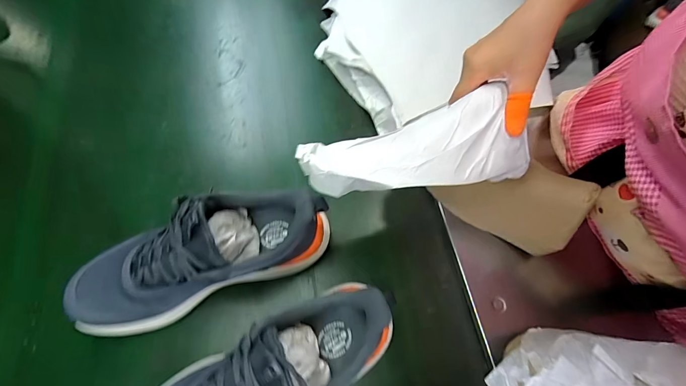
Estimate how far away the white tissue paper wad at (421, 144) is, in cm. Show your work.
Edge pixels: (321, 193), (524, 126)
True size across the view ≈ 19.6 cm
Apparent size = √((524 − 321)² + (193 − 126)²) = 214 px
Focal length ≈ 340 px
Depth = focal length × true size / apparent size = 340 × 19.6 / 214 = 31.1 cm
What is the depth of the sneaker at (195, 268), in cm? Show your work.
Edge pixels: (62, 308), (325, 201)
True size across the view ≈ 34.5 cm
Apparent size = √((325 − 62)² + (308 − 201)²) = 284 px
Depth = focal length × true size / apparent size = 340 × 34.5 / 284 = 41.3 cm
